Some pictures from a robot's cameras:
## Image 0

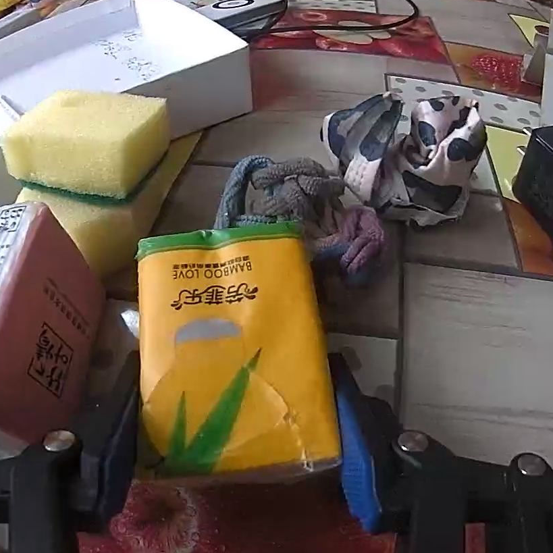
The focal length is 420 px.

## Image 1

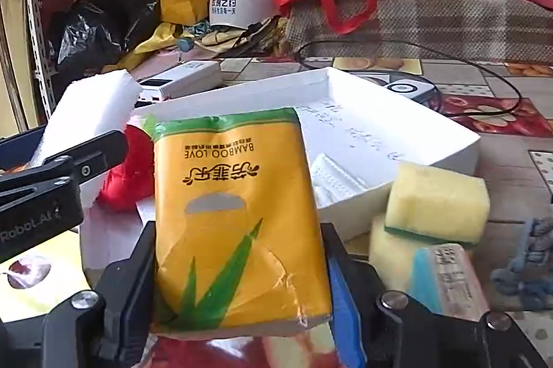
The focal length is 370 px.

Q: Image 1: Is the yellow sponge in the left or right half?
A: right
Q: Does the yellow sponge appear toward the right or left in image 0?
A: left
